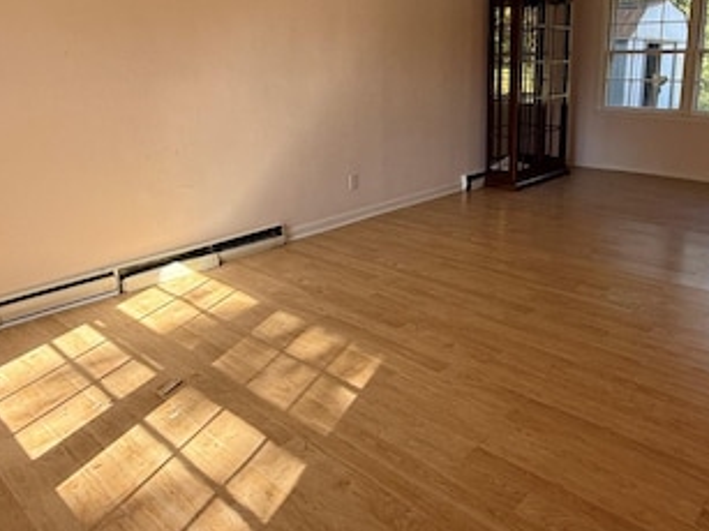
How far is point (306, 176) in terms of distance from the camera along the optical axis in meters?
4.48

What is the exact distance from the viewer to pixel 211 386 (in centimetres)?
261

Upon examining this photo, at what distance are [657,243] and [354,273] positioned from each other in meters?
2.27

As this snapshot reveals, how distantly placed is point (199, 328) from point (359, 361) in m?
0.90

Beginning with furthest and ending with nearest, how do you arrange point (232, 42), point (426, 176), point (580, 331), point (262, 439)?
1. point (426, 176)
2. point (232, 42)
3. point (580, 331)
4. point (262, 439)

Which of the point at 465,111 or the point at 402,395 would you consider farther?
the point at 465,111

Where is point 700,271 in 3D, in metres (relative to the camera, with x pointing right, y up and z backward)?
(2.24, -0.02, -3.58)

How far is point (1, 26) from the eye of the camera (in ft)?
9.18

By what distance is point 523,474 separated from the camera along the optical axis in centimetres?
202

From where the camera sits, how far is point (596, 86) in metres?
6.61

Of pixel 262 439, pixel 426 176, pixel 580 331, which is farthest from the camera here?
pixel 426 176

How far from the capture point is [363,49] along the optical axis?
4572mm

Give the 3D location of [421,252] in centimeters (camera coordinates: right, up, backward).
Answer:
(50, 13, -414)

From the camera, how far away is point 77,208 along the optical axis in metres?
3.32

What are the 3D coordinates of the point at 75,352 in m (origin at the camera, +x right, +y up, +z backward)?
(-1.30, -0.37, -2.93)

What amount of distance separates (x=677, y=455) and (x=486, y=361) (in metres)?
0.86

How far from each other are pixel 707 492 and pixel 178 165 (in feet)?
10.4

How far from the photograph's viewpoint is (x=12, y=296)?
320cm

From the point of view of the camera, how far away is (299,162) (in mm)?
4397

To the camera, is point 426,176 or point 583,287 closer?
point 583,287

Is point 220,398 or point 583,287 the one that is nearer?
point 220,398

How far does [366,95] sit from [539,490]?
3.56m

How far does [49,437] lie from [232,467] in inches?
28.8
